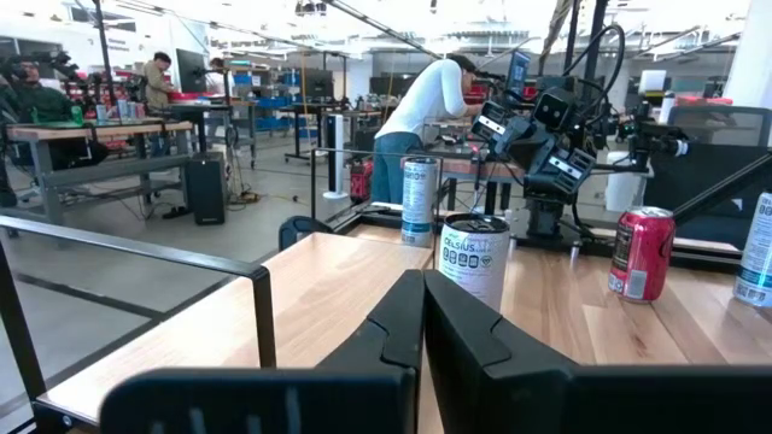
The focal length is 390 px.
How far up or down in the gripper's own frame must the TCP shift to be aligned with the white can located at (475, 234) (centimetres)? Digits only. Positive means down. 6.2
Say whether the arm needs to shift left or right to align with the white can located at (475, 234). right
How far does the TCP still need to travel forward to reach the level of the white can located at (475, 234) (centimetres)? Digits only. 19.4
